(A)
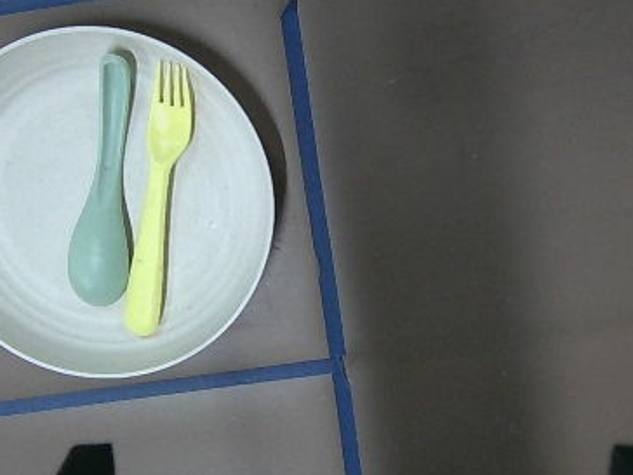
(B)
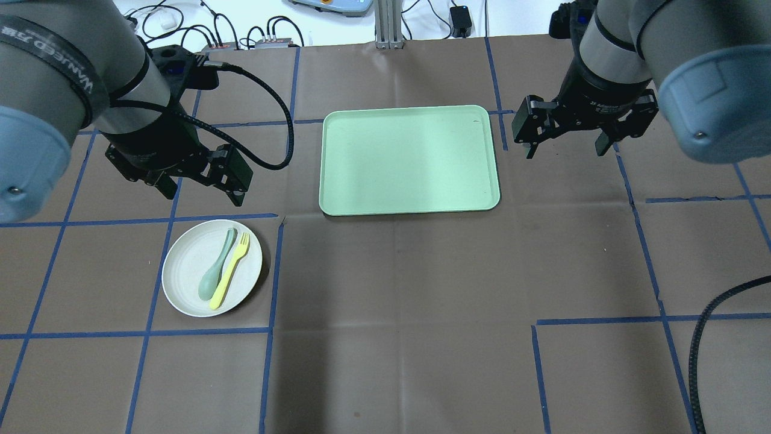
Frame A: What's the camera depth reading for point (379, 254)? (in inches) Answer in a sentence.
Along the camera's viewing axis, point (379, 254) is 18.9 inches out.
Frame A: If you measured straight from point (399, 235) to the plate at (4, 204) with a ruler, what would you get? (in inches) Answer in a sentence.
In the real scene, point (399, 235) and the plate at (4, 204) are separated by 9.2 inches, point to point.
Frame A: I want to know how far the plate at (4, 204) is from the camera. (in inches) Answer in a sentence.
From where the picture was taken, the plate at (4, 204) is about 18.5 inches away.
